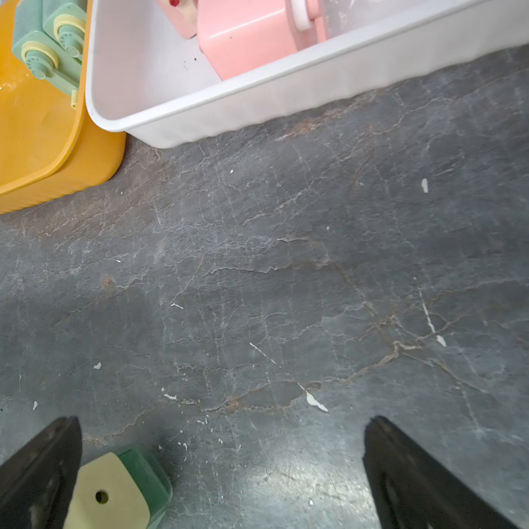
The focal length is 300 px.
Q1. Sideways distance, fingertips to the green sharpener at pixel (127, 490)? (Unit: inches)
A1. left 3 inches

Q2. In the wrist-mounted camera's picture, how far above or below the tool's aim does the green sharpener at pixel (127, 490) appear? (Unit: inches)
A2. down 6 inches

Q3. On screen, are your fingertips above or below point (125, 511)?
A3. above

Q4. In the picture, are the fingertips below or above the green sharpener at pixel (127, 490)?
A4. above

